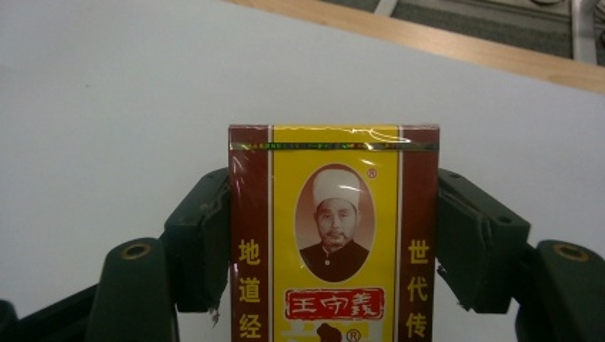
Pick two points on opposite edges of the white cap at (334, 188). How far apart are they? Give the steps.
Actual span ≈ 1.2 cm
Opposite edges: (313, 188), (360, 189)
Span in pixels = √((360 - 313)² + (189 - 188)²) = 47 px
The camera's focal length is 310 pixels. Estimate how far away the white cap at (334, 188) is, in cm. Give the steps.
Depth = focal length × actual span / span in pixels = 310 × 1.2 / 47 = 7.9 cm
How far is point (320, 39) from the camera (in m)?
0.254
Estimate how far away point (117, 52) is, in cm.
25.1
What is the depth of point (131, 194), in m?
0.186
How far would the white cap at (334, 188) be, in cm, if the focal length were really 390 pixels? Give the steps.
Depth = focal length × actual span / span in pixels = 390 × 1.2 / 47 = 10.0 cm
